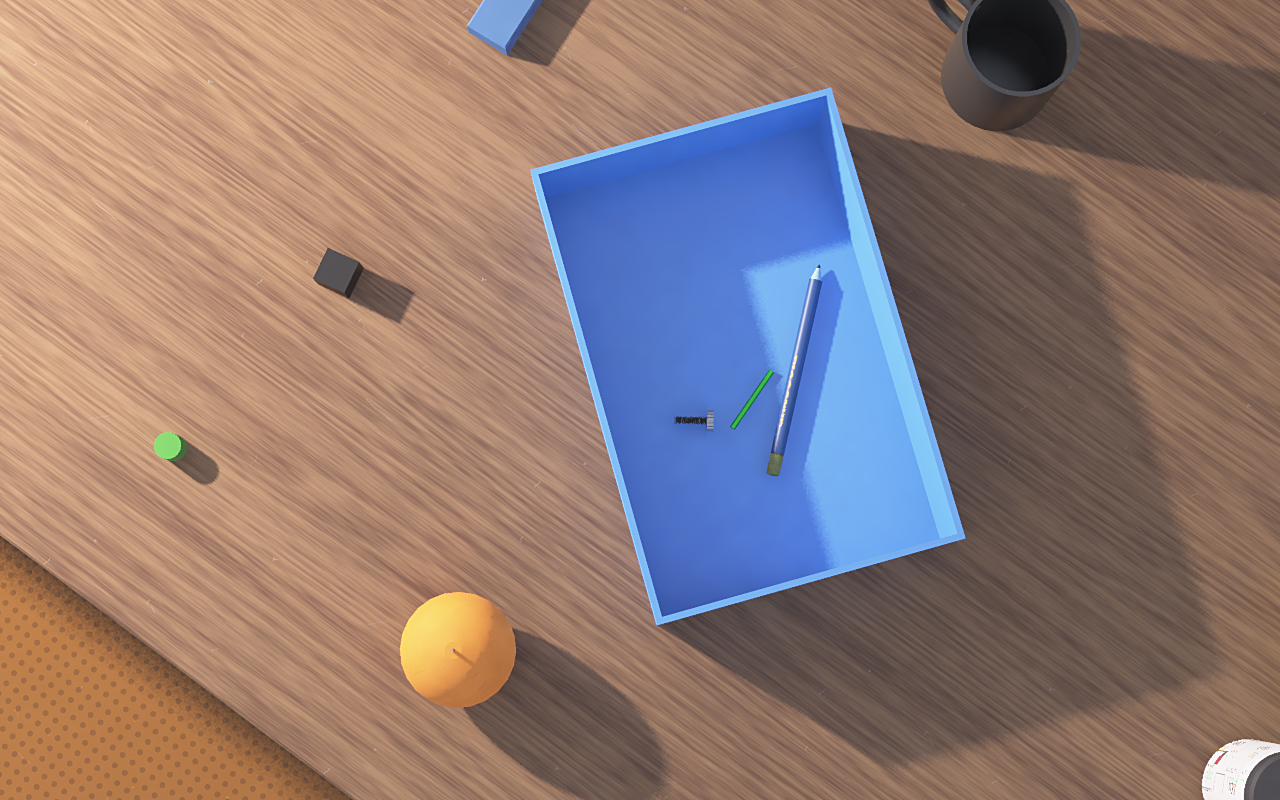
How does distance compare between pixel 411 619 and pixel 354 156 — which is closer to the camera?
pixel 411 619

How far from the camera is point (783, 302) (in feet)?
4.314

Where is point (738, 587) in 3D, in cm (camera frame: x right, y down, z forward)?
(6.5, 12.4, 129.3)

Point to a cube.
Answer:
[338, 273]

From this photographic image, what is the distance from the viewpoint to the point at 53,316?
4.322ft

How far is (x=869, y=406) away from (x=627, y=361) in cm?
16.4

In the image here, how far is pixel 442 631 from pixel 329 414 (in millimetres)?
179

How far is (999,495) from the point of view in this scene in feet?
4.275

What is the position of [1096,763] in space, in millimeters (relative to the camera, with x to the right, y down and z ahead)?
(299, 238, 1283)

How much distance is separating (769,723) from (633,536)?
0.167 metres

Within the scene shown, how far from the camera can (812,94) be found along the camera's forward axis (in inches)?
49.50

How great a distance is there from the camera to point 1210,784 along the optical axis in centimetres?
125.7

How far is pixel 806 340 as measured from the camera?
1303 mm

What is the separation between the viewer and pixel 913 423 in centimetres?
127.5

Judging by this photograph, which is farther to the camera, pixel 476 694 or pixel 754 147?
pixel 754 147

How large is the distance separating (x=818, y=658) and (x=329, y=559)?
33.0 centimetres

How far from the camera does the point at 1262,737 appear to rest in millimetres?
1285
